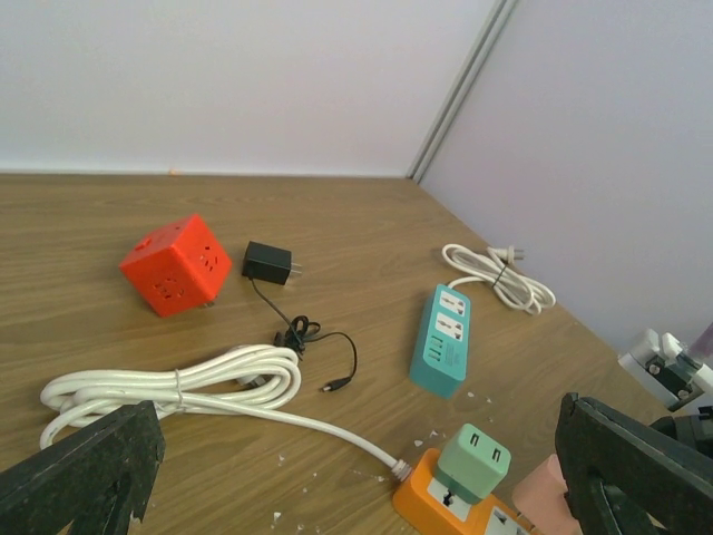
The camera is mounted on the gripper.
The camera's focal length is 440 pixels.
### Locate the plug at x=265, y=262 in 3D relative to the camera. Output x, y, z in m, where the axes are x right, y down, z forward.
(-0.095, -0.010, 0.465)

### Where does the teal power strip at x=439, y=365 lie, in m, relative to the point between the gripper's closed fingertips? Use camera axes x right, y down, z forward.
(0.084, 0.059, 0.344)

